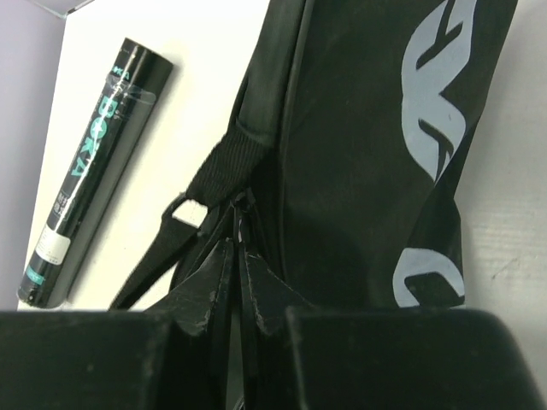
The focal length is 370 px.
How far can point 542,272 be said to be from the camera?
248 mm

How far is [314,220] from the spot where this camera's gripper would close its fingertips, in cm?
3.7

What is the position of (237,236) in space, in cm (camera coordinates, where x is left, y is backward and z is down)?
(1.3, -13.2, 1.1)

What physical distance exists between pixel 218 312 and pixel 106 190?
461 mm

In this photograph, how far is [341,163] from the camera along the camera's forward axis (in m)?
0.171

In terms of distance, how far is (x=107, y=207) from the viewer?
512 mm

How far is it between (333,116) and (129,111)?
14.53 inches

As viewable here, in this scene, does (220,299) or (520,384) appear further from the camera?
(220,299)

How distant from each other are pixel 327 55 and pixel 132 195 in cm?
39.9

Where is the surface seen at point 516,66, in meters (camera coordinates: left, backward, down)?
(-0.172, -0.275, -0.098)

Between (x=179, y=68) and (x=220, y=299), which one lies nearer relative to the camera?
(x=220, y=299)

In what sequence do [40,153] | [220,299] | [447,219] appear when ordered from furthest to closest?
1. [40,153]
2. [447,219]
3. [220,299]

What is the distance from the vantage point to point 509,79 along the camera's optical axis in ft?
0.905

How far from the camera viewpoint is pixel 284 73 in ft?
0.436

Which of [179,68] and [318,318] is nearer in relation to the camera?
[318,318]

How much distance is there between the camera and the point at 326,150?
164 millimetres

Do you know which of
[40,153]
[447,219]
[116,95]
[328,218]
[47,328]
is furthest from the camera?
[40,153]

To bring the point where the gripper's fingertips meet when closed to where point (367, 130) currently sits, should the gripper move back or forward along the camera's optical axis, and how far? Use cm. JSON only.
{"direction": "forward", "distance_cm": 3.1}

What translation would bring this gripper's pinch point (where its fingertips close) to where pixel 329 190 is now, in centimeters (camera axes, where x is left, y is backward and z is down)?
(-4.0, -1.8, -2.4)

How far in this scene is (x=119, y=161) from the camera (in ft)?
1.575

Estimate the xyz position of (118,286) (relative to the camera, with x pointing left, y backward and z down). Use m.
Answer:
(0.204, -0.472, 0.107)

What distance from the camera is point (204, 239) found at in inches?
5.23

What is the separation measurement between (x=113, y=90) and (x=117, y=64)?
34mm

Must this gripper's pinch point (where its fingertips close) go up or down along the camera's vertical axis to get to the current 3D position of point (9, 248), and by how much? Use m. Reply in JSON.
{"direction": "down", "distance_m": 0.065}

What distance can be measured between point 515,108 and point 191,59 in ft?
1.177

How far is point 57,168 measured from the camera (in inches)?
24.13

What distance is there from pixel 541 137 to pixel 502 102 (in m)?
0.036
